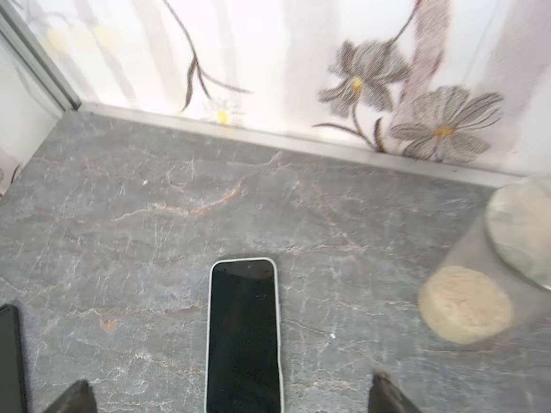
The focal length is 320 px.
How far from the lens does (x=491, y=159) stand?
0.414 meters

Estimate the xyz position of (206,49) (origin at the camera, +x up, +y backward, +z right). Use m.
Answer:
(0.186, -0.404, -0.089)

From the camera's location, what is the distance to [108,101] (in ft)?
1.773

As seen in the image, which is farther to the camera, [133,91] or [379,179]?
[133,91]

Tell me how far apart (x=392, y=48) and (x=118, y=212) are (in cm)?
36.9

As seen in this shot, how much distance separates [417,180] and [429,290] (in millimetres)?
137

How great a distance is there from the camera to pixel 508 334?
1.038 feet

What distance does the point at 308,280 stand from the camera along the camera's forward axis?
13.84 inches

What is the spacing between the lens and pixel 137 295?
35.6 centimetres

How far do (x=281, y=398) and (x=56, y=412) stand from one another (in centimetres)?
25.4

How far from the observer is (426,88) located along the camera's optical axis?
14.56 inches

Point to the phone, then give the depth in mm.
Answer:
(243, 342), 315 mm

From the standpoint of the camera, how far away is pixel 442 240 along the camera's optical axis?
1.189ft

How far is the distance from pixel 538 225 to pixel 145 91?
0.494 m

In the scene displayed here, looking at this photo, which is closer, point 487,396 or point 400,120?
point 487,396

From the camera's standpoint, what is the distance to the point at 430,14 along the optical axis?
0.314 metres

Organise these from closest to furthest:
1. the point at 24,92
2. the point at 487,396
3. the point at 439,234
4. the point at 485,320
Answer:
1. the point at 485,320
2. the point at 487,396
3. the point at 439,234
4. the point at 24,92

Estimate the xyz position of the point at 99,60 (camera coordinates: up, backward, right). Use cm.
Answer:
(21.2, -46.8, -27.3)
